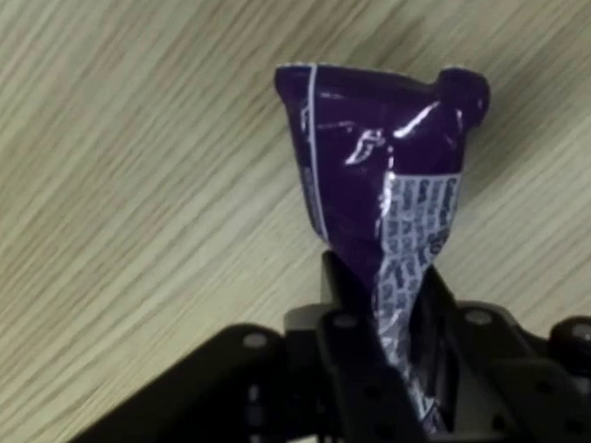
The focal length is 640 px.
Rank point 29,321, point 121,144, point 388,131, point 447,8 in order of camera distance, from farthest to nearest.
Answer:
point 29,321
point 121,144
point 447,8
point 388,131

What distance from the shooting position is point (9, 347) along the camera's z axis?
234mm

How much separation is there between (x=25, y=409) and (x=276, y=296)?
0.116 meters

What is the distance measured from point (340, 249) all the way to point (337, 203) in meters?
0.011

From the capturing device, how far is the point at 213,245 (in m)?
0.210

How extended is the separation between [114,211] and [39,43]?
5.6 cm

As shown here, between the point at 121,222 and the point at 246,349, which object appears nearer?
the point at 246,349

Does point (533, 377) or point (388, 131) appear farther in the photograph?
point (388, 131)

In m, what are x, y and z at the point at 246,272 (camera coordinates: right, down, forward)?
(-0.017, 0.017, 0.214)

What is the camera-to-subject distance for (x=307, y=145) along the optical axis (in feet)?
0.457

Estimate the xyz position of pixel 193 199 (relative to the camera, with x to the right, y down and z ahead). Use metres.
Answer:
(-0.033, -0.007, 0.203)

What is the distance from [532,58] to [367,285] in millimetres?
83

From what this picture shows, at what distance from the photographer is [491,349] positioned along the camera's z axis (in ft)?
0.395

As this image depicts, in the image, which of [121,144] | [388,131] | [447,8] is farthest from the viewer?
[121,144]

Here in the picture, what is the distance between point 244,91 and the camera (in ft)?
0.615

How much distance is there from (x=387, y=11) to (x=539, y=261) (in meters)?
0.092

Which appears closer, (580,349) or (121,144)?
(580,349)

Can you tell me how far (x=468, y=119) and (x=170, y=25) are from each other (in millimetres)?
90

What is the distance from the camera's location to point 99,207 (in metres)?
0.207

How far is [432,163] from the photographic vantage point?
0.445ft

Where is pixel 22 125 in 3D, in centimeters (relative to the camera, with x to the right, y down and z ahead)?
(-8.5, -3.0, 19.6)

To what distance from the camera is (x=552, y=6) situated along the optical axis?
17.4 cm

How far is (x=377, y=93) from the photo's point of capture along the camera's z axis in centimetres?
13.4
